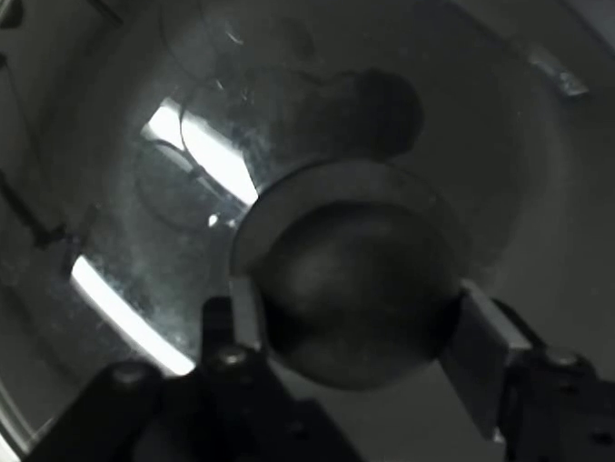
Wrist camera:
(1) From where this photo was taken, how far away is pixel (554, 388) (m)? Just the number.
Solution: 0.120
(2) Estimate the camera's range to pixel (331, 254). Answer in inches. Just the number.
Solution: 6.0
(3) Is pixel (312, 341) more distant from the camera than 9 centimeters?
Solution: Yep
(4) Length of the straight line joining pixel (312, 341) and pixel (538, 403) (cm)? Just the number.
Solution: 5.7
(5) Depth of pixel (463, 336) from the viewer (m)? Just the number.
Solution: 0.156
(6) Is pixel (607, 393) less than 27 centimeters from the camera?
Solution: Yep
